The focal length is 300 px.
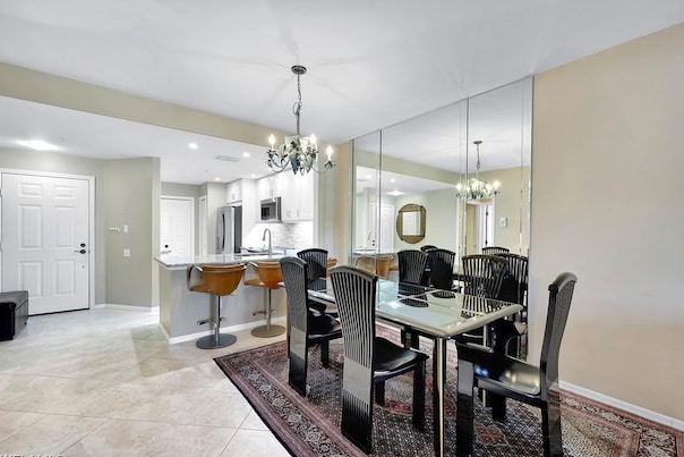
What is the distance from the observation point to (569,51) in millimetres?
2307

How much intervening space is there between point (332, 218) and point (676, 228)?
3.82m

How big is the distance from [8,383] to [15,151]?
358 cm

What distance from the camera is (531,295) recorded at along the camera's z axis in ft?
8.78

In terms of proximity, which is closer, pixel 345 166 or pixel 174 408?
pixel 174 408

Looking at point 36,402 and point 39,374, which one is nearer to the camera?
point 36,402

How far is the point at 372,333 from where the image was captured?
170 cm

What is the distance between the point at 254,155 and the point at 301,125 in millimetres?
1053

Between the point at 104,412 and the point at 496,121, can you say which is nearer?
the point at 104,412

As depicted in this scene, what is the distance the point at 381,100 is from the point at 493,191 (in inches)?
59.8

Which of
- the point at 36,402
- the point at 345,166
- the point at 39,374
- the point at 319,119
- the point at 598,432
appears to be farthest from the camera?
the point at 345,166

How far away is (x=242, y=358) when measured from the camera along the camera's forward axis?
3.01 m

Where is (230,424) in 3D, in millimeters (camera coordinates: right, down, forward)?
(-739, 1303, 2015)

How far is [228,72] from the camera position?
268 cm

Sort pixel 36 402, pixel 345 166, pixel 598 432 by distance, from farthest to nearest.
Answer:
pixel 345 166, pixel 36 402, pixel 598 432

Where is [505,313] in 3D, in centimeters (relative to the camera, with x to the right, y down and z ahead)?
(108, 56, 197)

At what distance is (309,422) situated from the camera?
6.56 feet

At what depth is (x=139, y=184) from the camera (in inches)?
192

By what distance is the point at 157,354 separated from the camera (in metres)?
3.14

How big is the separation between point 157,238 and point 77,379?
8.47 feet

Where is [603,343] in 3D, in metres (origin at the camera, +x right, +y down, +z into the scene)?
(2.00, 0.87, 2.26)

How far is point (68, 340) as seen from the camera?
350 cm

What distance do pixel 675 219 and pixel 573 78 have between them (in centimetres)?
129
